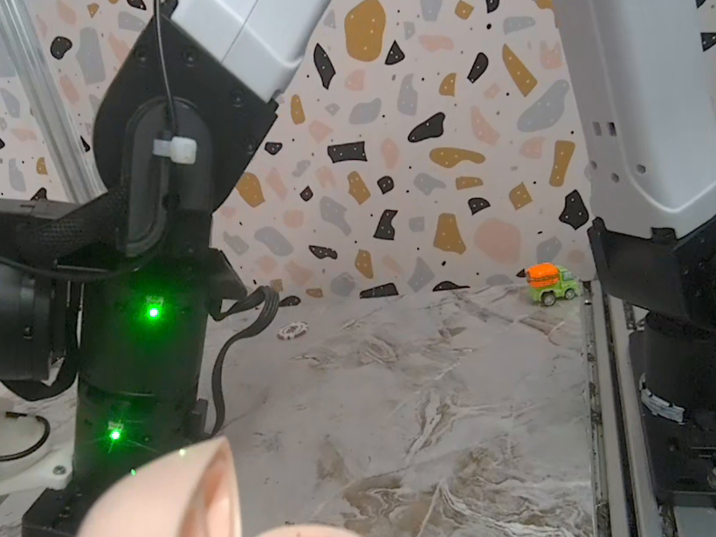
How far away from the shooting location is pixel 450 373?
557 millimetres

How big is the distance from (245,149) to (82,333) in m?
0.104

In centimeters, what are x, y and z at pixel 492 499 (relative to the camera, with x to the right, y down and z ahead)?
(9.0, 15.0, 39.9)

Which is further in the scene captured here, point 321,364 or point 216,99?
point 321,364

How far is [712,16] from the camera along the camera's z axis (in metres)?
0.647

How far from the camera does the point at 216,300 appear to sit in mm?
263

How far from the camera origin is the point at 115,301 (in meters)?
0.238

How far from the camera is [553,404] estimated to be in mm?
486

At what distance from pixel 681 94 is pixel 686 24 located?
0.104 feet

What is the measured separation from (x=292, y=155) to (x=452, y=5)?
0.262 meters

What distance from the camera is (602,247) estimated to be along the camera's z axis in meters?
0.409

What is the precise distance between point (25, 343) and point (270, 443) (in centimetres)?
32.3

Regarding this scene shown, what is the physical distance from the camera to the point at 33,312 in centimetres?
22.1

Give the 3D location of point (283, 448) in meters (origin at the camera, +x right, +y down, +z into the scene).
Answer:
(-0.068, 0.151, 0.504)

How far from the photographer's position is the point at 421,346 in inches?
24.26

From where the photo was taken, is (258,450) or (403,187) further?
(403,187)

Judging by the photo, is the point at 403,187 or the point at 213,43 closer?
the point at 213,43

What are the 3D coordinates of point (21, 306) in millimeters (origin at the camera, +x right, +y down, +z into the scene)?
(-133, 15, 219)

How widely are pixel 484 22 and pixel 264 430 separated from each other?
489mm

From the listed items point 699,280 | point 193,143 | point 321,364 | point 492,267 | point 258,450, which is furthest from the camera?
point 492,267

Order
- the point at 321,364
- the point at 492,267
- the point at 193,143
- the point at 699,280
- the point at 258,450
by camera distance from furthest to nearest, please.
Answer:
1. the point at 492,267
2. the point at 321,364
3. the point at 258,450
4. the point at 699,280
5. the point at 193,143

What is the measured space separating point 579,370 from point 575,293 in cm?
14.9

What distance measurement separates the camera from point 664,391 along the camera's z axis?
16.23 inches
